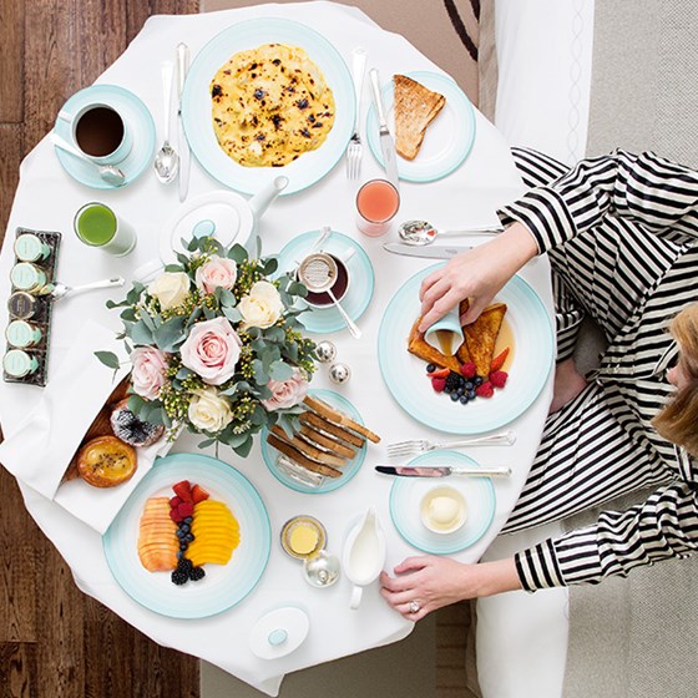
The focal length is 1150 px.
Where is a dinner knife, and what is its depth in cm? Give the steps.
Location: (181, 122)
Opposite edges: (181, 44), (183, 200)
Span in the image = √((183 − 181)² + (200 − 44)²) = 156 px
Physical span ≈ 24.1 cm
Depth = focal length × physical span ÷ span in the image = 1150 × 24.1 ÷ 156 = 177.7 cm
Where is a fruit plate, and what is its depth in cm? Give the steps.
Location: (479, 409)
Opposite edges: (380, 369), (554, 353)
Span in the image = √((554 − 380)² + (369 − 353)²) = 175 px
Physical span ≈ 26.6 cm
Depth = focal length × physical span ÷ span in the image = 1150 × 26.6 ÷ 175 = 174.8 cm
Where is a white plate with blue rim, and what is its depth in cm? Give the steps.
Location: (203, 115)
Opposite edges: (219, 181), (312, 29)
Span in the image = √((312 − 219)² + (181 − 29)²) = 178 px
Physical span ≈ 27.6 cm
Depth = focal length × physical span ÷ span in the image = 1150 × 27.6 ÷ 178 = 178.3 cm
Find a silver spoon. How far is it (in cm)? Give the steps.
Location: (166, 151)
Opposite edges: (166, 183), (167, 61)
Span in the image = √((167 − 166)² + (183 − 61)²) = 122 px
Physical span ≈ 18.9 cm
Depth = focal length × physical span ÷ span in the image = 1150 × 18.9 ÷ 122 = 178.2 cm
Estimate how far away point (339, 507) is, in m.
1.759
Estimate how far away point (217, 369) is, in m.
1.458
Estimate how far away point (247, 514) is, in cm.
175.6
